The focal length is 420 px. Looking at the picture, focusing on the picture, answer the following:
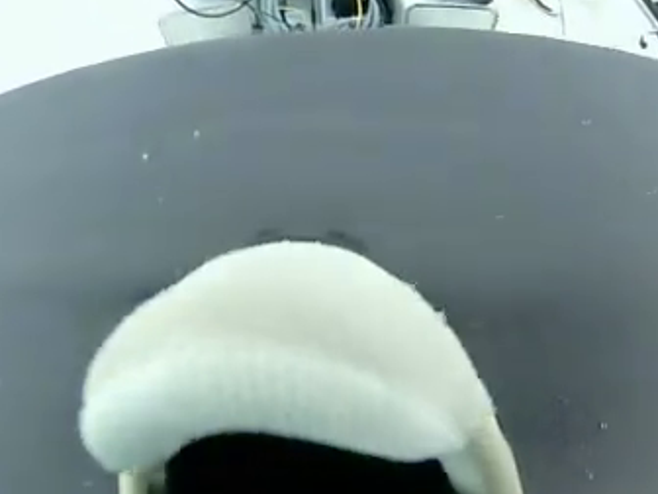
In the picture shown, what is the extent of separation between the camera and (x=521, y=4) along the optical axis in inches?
45.97

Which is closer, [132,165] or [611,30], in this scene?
[132,165]

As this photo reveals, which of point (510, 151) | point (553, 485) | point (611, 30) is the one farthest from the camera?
point (611, 30)

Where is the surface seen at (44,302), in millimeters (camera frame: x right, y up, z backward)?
(-130, -26, -155)

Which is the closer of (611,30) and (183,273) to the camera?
(183,273)

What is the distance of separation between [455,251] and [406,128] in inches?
2.29

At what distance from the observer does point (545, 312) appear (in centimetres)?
15.0

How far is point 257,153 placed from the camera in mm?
172

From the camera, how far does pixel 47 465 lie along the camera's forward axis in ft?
0.44

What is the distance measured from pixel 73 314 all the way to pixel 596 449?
0.23 metres

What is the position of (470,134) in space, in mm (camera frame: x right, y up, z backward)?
(64, 50, -173)

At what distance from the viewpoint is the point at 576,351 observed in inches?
5.70

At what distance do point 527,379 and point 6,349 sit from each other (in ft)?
0.76

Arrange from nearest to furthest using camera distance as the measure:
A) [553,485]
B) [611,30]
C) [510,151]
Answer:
[553,485] < [510,151] < [611,30]

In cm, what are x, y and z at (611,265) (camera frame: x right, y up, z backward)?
(12.8, -0.9, -15.4)

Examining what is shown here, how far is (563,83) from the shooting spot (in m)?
0.18

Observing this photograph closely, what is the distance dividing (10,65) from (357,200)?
180.7 cm

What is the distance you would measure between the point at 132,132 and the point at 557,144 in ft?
0.67

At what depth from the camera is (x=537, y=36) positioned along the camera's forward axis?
0.631 ft

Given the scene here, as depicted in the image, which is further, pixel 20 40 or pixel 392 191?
pixel 20 40

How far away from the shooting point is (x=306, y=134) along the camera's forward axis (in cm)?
17.4

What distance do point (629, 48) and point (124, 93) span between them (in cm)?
171.4

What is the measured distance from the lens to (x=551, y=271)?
0.507ft
